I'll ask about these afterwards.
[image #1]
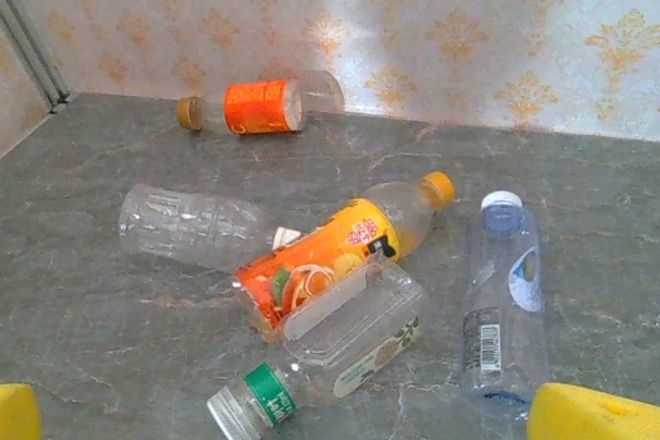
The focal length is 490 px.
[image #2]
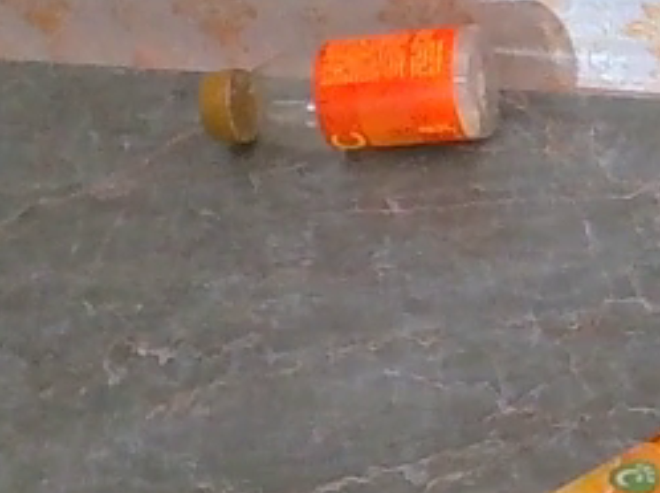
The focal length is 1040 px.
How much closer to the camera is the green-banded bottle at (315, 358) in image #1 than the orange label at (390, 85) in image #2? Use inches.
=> 7.9 inches
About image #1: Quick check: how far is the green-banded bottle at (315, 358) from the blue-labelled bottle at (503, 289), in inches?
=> 5.4 inches
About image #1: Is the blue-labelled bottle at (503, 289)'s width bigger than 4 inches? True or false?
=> false
